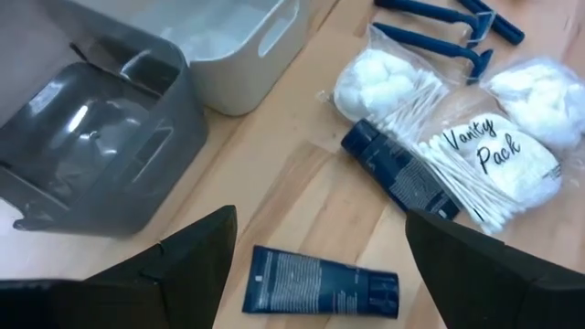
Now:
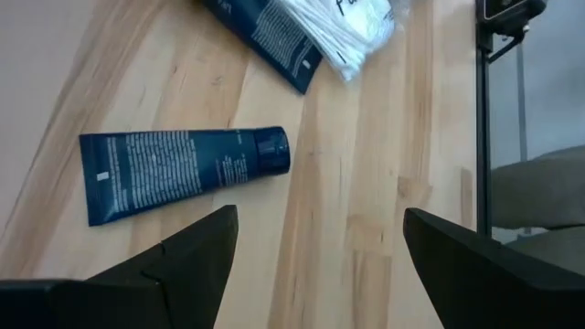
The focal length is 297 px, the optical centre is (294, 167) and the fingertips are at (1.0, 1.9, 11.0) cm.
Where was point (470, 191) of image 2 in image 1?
out of view
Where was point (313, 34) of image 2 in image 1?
[452, 189]
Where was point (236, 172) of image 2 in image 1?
[348, 306]
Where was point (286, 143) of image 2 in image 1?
[397, 292]
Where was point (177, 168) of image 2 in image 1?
[305, 288]
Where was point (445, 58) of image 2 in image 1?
out of view
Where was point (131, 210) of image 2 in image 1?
[268, 309]
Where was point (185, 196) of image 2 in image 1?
[305, 311]
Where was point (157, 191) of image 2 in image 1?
[287, 301]
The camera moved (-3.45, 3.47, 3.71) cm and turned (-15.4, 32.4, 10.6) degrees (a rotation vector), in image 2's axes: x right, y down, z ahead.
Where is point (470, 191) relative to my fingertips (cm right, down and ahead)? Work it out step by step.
Same point in image 1: out of view, so can't triangulate
Depth by eye ~ 27.3 cm
Right of the camera = (x - centre x) * depth / focal length = (470 - 294) * 27.3 / 297 = 16.2 cm
Down from the camera = (y - centre y) * depth / focal length = (191 - 167) * 27.3 / 297 = 2.2 cm
Offset = (right, down, depth) - fingertips = (16.2, 2.2, 27.3) - (1.0, 1.9, 11.0) = (15.2, 0.3, 16.3) cm
Between the fingers? no
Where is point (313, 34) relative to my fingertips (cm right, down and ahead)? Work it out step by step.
Same point in image 1: (452, 189)
Lens distortion: small
Without the rotation = (452, 189) rotated by (15.4, -32.4, -10.6) degrees = (267, 97)
Shift in y = 97 - 34 = 63 px
Pixels from centre = 97 - 167 = -70 px
Depth = (focal length * move down - pixels from centre * move ahead) / shift = (297 * 3.47 - (-70) * 3.71) / 63 = (1030.59 - (-259.7)) / 63 = 1290.29 / 63 = 20.5 cm
Right of the camera = (x - centre x) * depth / focal length = (313 - 294) * 20.5 / 297 = 1.3 cm
Down from the camera = (y - centre y) * depth / focal length = (34 - 167) * 20.5 / 297 = -9.2 cm
Offset = (right, down, depth) - fingertips = (1.3, -9.2, 20.5) - (1.0, 1.9, 11.0) = (0.3, -11.1, 9.5) cm
Between the fingers? no
